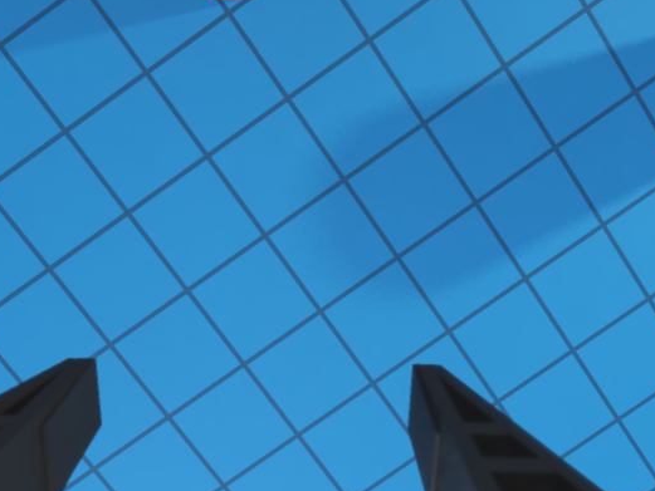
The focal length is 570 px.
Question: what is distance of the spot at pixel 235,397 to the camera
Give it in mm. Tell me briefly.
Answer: Measured from the camera, the spot at pixel 235,397 is 289mm away.

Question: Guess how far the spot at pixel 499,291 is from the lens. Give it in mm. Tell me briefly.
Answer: The range from the camera to the spot at pixel 499,291 is 291mm.

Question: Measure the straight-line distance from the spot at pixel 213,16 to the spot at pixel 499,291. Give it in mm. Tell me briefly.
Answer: Going straight from the spot at pixel 213,16 to the spot at pixel 499,291 covers 193mm.

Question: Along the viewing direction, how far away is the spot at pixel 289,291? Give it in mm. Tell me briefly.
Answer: The range from the camera to the spot at pixel 289,291 is 283mm.

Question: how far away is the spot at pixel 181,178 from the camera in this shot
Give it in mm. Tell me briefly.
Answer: The depth of the spot at pixel 181,178 is 270mm.

